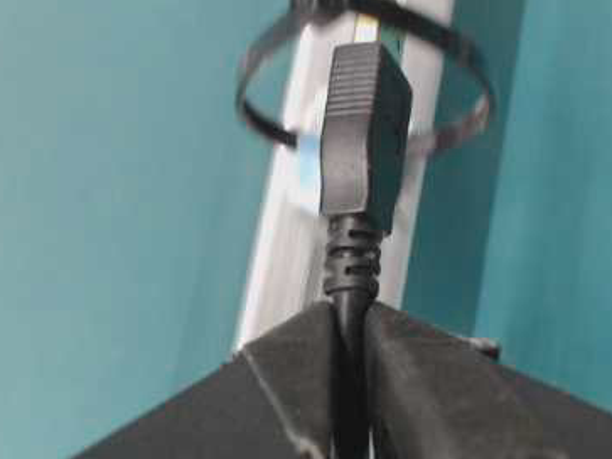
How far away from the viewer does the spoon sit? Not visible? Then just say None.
None
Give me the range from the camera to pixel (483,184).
It's roughly 9.5 inches from the lens.
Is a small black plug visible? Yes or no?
Yes.
